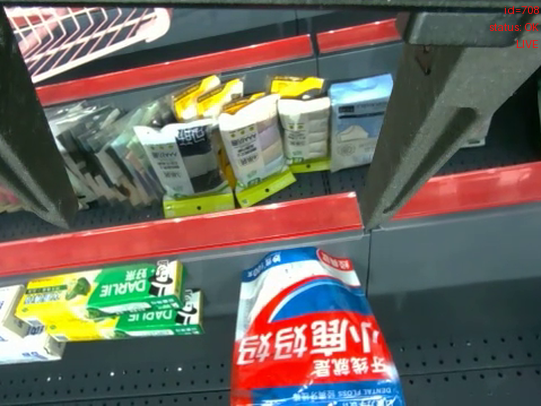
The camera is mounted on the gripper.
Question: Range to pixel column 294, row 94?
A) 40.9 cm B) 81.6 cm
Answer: B

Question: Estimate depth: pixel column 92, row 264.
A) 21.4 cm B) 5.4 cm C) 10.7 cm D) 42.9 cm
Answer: D

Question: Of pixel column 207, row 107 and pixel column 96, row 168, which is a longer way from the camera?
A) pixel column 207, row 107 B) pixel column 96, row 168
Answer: B

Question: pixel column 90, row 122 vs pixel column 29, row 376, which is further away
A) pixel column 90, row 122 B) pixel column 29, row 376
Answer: A

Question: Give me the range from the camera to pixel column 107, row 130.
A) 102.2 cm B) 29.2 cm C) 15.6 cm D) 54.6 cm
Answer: A

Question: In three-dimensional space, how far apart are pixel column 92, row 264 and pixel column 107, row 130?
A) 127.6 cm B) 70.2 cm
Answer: B

